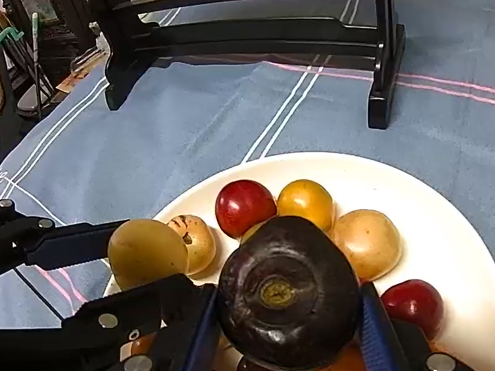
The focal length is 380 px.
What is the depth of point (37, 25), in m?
1.295
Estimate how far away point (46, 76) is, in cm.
156.1
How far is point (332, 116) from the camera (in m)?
0.345
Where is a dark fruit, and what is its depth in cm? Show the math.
Pixel: (287, 288)
Endpoints: (240, 246), (337, 354)
Apparent size = sqrt((337 - 240)^2 + (354 - 246)^2) = 145 px
True size: about 4.4 cm
Depth = focal length * true size / apparent size = 380 * 4.4 / 145 = 11.5 cm
